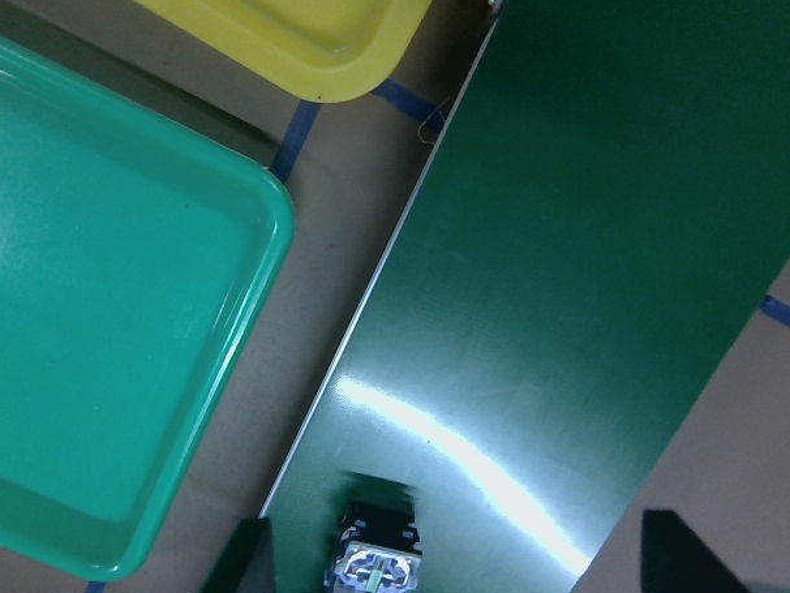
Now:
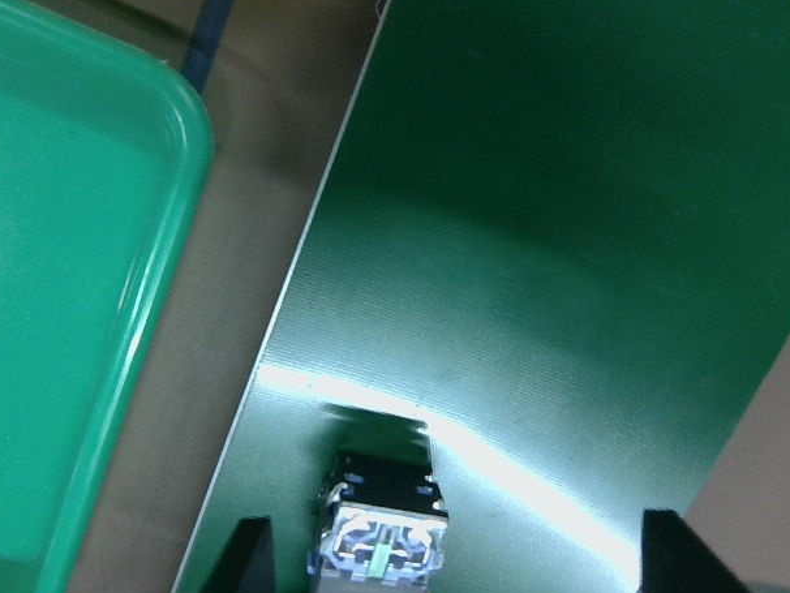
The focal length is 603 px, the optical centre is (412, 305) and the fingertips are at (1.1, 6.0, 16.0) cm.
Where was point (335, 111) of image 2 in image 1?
[384, 203]
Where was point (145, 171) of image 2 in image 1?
[239, 236]
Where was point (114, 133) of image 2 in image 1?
[218, 208]
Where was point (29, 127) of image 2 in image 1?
[156, 200]
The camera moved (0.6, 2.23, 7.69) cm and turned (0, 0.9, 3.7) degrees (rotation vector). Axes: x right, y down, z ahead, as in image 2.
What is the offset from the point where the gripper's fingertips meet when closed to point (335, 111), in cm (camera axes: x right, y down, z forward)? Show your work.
Match in image 1: (384, 203)
Lens distortion: small
Corrected for the turn = (384, 203) rotated by (0, -0.9, -3.7) degrees = (368, 205)
Disparity in y = 205 − 111 = 94 px
Pixels from centre = 205 − 305 = -100 px
Depth = (focal length × move down − pixels from centre × move ahead) / disparity = (603 × 2.23 − (-100) × 7.69) / 94 = (1344.69 − (-769)) / 94 = 2113.69 / 94 = 22.5 cm
Right of the camera = (x − centre x) × depth / focal length = (335 − 412) × 22.5 / 603 = -2.9 cm
Down from the camera = (y − centre y) × depth / focal length = (111 − 305) × 22.5 / 603 = -7.2 cm
From the fingertips = (right, down, depth) − fingertips = (-2.9, -7.2, 22.5) − (1.1, 6.0, 16.0) = (-4.0, -13.2, 6.5) cm
Between the fingers? no
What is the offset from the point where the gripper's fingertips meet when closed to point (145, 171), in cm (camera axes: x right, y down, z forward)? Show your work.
Match in image 1: (239, 236)
Lens distortion: small
Corrected for the turn = (239, 236) rotated by (0, -0.9, -3.7) degrees = (225, 247)
Disparity in x = 225 − 145 = 80 px
Pixels from centre = 225 − 412 = -187 px
Depth = (focal length × move right − pixels from centre × move ahead) / disparity = (603 × 0.6 − (-187) × 7.69) / 80 = (361.8 − (-1438.03)) / 80 = 1799.83 / 80 = 22.5 cm
Right of the camera = (x − centre x) × depth / focal length = (145 − 412) × 22.5 / 603 = -10.0 cm
Down from the camera = (y − centre y) × depth / focal length = (171 − 305) × 22.5 / 603 = -5.0 cm
From the fingertips = (right, down, depth) − fingertips = (-10.0, -5.0, 22.5) − (1.1, 6.0, 16.0) = (-11.1, -11.0, 6.5) cm
Between the fingers? no
